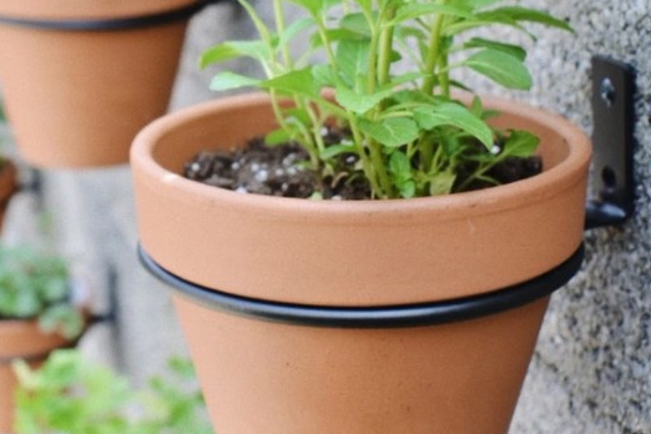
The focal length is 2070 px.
lens-to-point column 242, row 273 distance (meters) ... 0.750
measured depth of the small terracotta pot @ column 84, row 43 (meters) ... 1.147
the black metal ring bracket @ column 373, row 314 depth (from camera) (meters) ... 0.733
the pot rim @ column 389, row 205 observed depth (meters) ... 0.729
